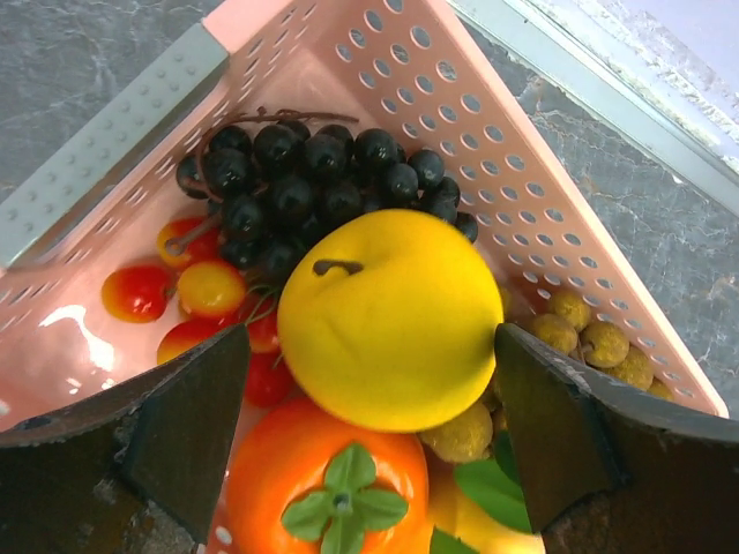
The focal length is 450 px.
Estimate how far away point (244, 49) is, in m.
0.131
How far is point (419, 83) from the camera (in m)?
0.179
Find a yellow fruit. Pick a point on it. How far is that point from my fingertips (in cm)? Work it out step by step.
Where the fingertips would meet: at (369, 334), depth ≈ 14.9 cm
Yellow fruit: at (390, 311), depth ≈ 13.8 cm
Forward = object depth − fingertip depth = 13.8 − 14.9 = -1.1 cm
Right of the fingertips ≈ 0.7 cm
Down from the fingertips ≈ -0.9 cm
Distance = √(forward² + right² + down²) = √((-1.1)² + 0.7² + (-0.9)²) = 1.6 cm
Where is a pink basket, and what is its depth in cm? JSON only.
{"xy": [388, 64], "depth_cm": 18.2}
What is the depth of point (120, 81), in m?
0.182
